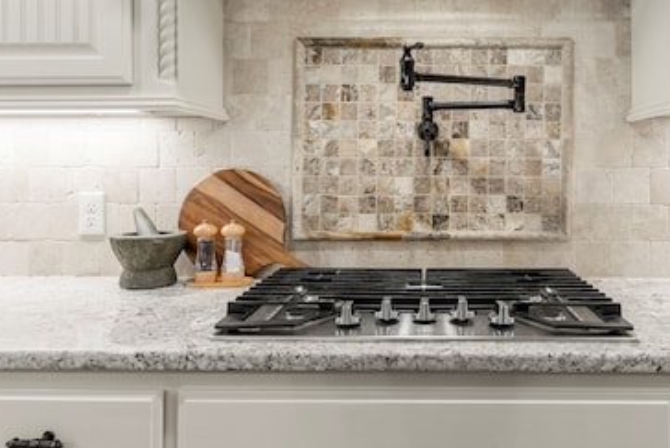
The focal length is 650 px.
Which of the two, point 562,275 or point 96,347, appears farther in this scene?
point 562,275

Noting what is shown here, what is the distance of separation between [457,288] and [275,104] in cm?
77

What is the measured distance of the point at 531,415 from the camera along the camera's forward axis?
1119 millimetres

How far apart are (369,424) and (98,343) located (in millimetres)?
507

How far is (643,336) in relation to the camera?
1.18 meters

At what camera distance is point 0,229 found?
79.5 inches

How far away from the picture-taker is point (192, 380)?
3.98 feet

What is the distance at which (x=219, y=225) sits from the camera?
188 cm

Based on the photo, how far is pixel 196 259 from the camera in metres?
1.81

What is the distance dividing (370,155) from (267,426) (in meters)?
0.89

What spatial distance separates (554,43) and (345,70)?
1.97ft

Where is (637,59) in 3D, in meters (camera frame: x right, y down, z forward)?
(0.83, -0.45, 1.67)

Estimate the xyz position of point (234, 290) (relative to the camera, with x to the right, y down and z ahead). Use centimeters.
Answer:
(-25, 17, 173)

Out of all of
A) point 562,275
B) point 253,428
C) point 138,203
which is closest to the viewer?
point 253,428

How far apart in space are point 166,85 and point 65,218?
0.63 meters

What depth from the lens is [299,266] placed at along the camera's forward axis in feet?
6.20

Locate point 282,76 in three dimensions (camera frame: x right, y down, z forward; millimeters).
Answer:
(-145, -423, 1885)

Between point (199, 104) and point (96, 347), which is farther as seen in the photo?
point (199, 104)

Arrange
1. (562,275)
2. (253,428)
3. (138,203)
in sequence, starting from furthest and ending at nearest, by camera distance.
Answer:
(138,203)
(562,275)
(253,428)

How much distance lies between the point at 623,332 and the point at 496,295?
0.33m

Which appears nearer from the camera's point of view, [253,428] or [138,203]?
[253,428]

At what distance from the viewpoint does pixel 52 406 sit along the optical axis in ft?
4.08

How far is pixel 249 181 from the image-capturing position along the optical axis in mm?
1889
